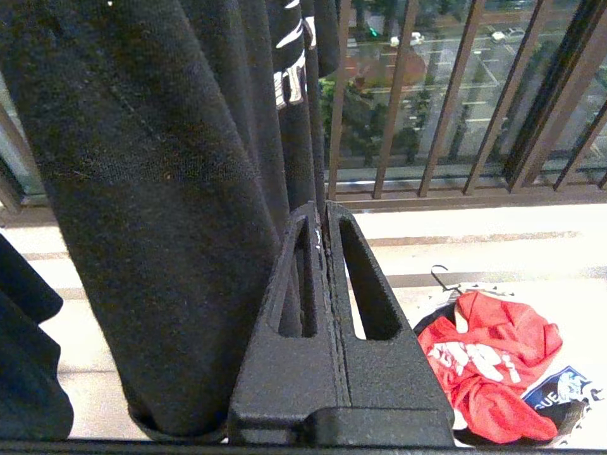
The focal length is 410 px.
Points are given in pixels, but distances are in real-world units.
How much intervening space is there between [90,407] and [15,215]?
0.568m

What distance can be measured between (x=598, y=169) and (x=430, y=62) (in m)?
0.627

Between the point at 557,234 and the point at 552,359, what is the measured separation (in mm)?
484

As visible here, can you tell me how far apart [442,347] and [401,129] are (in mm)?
520

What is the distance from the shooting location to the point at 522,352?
0.773 meters

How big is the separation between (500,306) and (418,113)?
1.549 feet

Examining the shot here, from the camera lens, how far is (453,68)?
35.81 inches

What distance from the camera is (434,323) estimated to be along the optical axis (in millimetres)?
894

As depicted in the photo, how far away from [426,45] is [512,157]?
44.3cm

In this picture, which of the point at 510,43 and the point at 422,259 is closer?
the point at 510,43

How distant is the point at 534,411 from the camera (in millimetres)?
781

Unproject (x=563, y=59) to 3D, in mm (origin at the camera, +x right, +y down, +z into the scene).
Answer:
(562, -365, 924)

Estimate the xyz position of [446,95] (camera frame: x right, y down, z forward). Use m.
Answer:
(0.323, -0.301, 0.958)

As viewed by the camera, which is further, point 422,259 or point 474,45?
point 422,259

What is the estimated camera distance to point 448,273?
1284mm

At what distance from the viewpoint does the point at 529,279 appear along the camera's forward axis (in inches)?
52.29

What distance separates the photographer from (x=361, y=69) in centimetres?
89.5

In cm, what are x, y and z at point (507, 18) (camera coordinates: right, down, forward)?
(40.7, -41.8, 84.8)

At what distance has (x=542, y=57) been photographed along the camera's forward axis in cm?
92.4

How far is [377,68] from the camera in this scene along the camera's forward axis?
89.8cm
